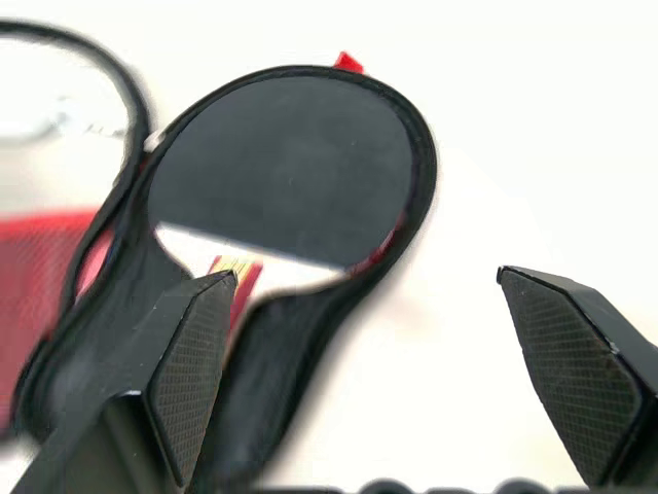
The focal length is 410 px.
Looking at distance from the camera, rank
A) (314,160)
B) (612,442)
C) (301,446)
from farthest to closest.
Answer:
1. (314,160)
2. (301,446)
3. (612,442)

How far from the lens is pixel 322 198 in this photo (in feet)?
0.715

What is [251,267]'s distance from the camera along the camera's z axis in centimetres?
19.9

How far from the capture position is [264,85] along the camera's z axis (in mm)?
258

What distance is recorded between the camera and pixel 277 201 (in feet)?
0.719

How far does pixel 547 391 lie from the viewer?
0.081 meters

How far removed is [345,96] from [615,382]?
0.728ft

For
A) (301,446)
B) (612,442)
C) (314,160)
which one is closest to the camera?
(612,442)

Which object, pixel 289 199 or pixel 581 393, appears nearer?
pixel 581 393

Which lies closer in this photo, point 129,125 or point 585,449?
point 585,449

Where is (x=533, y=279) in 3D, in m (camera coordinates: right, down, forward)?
(0.047, 0.007, 0.089)

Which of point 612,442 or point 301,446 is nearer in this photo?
point 612,442

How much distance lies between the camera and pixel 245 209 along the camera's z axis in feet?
0.713

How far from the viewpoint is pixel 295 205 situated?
21.7 centimetres

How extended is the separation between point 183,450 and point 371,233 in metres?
0.151

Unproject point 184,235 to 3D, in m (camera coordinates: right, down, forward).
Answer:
(-0.072, -0.006, 0.211)

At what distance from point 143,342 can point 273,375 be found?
11.4 centimetres

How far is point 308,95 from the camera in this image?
253mm

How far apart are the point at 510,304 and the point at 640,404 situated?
0.138 ft

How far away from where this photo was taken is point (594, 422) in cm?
6.7

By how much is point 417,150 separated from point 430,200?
3.3 cm

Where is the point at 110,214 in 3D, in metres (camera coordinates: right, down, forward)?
(-0.117, -0.018, 0.223)

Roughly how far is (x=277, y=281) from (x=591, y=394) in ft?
0.470
